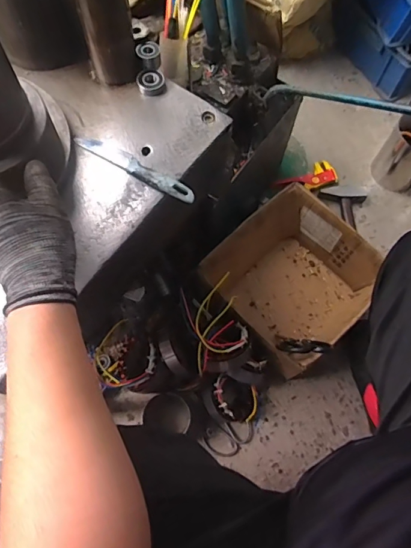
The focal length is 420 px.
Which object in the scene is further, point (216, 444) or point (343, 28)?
point (343, 28)

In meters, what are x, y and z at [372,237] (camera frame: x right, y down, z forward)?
(0.421, -0.093, 1.061)

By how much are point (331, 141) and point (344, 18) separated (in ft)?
1.25

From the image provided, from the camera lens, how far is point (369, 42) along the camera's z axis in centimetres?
117.1

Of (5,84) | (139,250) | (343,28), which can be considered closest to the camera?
(5,84)

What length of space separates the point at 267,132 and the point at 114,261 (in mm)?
392

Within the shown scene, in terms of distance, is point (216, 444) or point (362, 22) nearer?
point (216, 444)

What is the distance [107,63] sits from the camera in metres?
0.57

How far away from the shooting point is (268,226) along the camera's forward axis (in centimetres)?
93.3

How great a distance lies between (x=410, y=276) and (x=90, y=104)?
479 millimetres

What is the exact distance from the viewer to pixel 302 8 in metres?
1.01

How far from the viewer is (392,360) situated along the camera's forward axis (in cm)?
51.3

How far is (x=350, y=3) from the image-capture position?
116.2 cm

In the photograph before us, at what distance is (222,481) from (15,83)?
47.9 centimetres

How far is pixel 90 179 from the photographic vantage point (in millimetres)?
548

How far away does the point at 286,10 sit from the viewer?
40.06 inches

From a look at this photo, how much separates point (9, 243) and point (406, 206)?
1018mm

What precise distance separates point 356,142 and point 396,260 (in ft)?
2.45

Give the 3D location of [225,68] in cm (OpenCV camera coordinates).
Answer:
(3.4, -36.0, 73.9)

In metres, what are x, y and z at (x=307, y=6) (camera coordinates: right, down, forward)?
(0.243, -0.638, 1.007)

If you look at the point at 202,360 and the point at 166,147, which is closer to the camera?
the point at 166,147

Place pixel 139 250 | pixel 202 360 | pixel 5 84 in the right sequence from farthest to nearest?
pixel 139 250 → pixel 202 360 → pixel 5 84

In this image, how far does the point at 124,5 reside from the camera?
531mm
